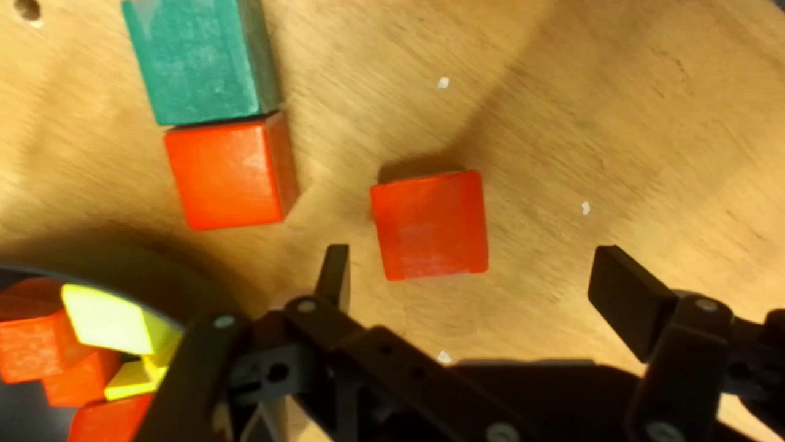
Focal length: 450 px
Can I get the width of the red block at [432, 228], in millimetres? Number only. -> 40
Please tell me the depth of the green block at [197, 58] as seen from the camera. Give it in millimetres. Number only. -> 146
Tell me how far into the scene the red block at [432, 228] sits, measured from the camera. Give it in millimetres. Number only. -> 166
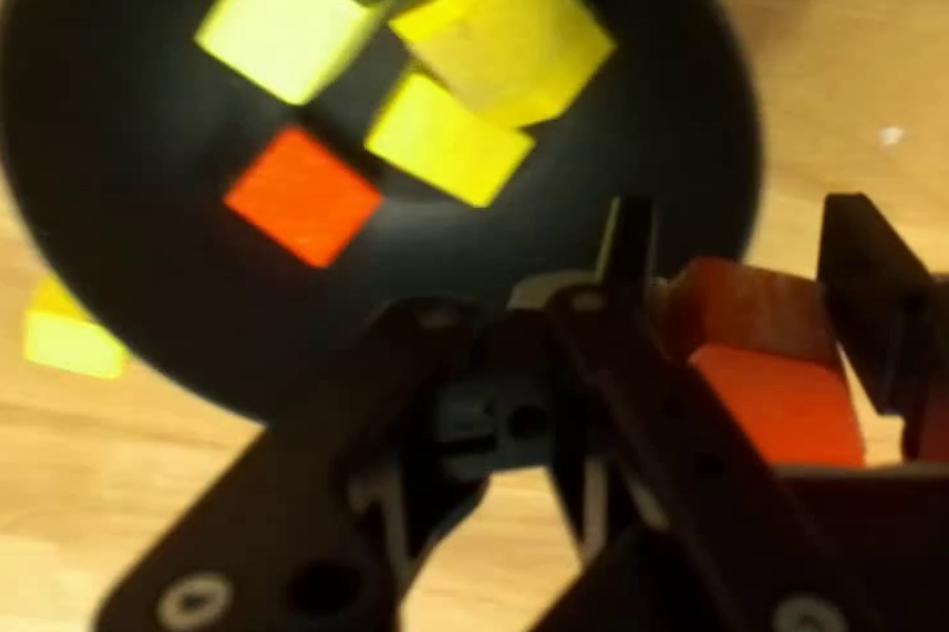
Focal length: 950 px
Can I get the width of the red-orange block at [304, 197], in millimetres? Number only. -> 34
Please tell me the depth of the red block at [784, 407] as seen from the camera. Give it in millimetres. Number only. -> 137
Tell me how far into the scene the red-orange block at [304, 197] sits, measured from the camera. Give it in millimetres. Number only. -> 266
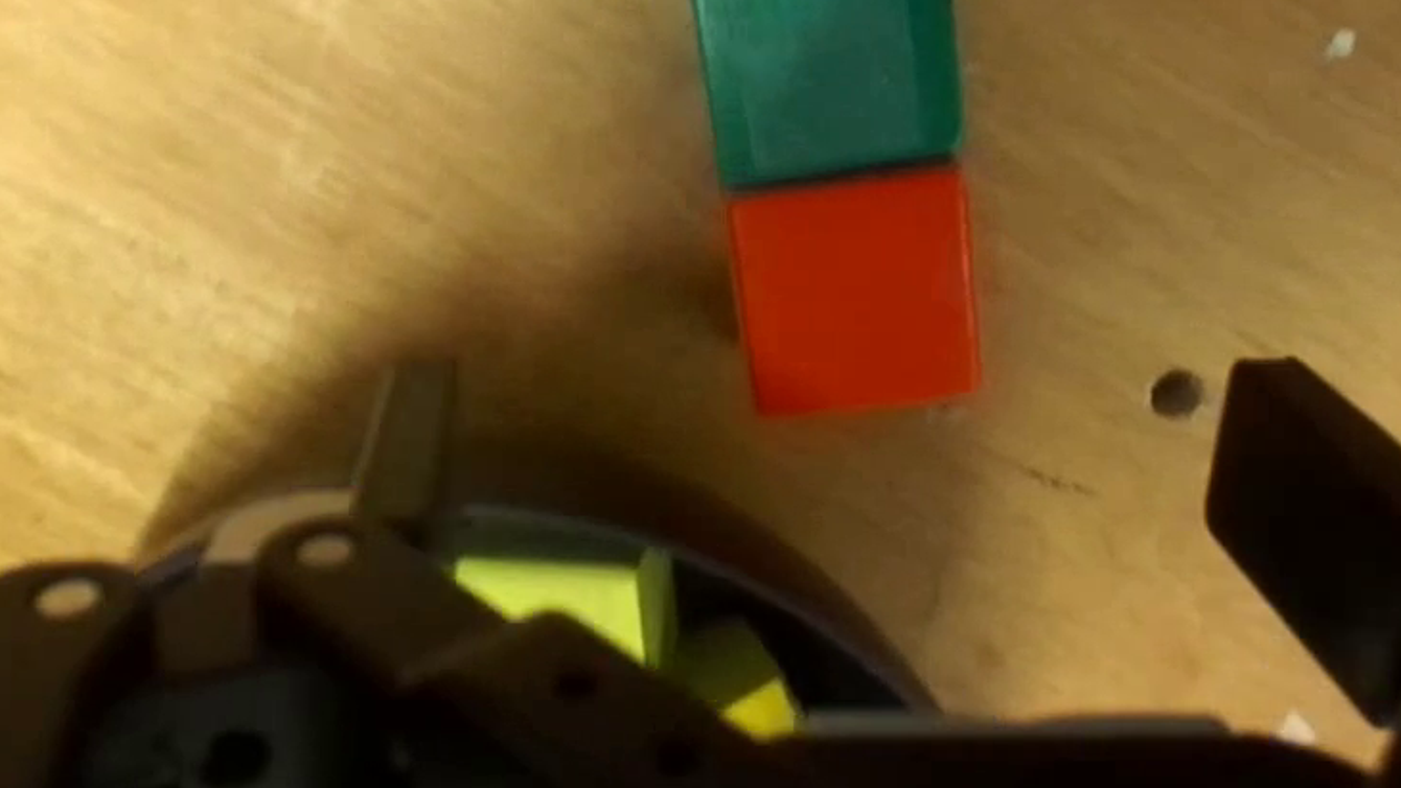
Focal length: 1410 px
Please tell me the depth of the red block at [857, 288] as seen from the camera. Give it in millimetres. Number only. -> 216
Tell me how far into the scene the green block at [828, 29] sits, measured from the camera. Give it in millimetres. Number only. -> 203
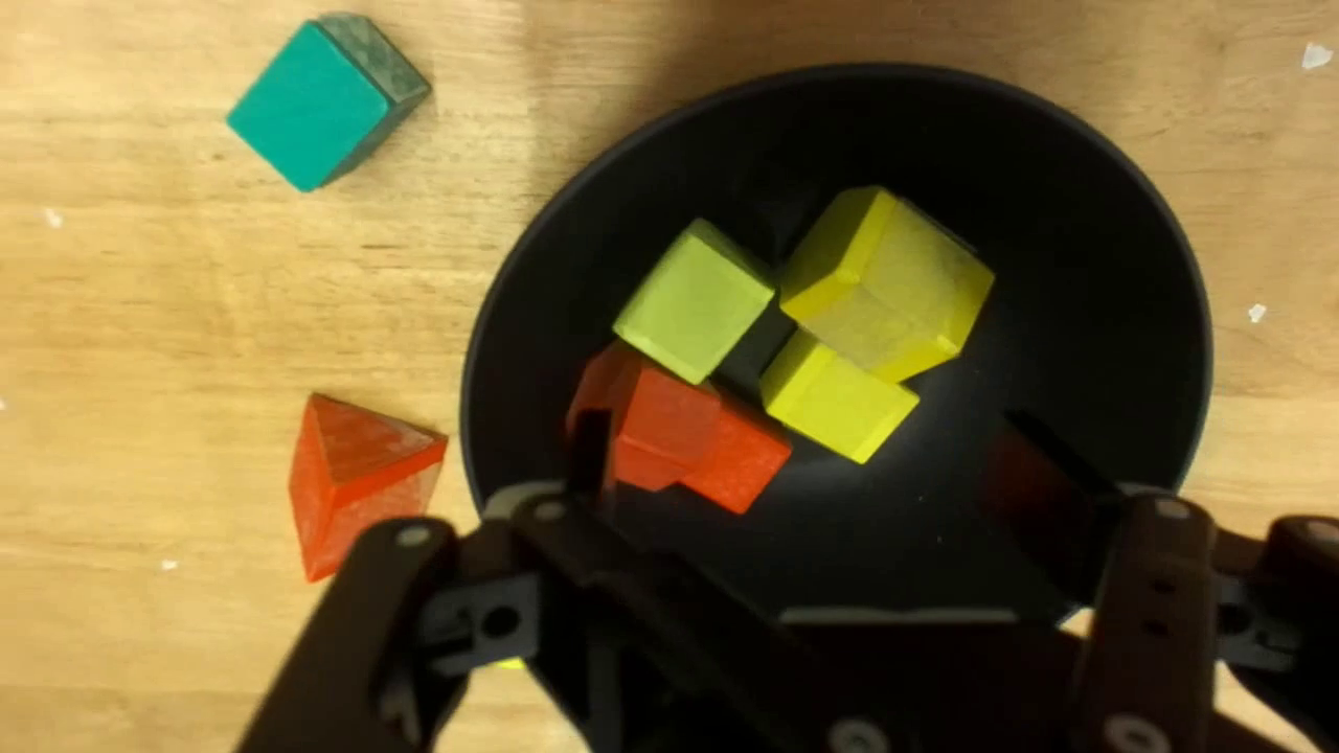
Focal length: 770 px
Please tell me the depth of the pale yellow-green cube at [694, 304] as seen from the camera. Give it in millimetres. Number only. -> 199
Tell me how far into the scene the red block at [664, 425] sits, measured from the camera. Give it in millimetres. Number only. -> 208
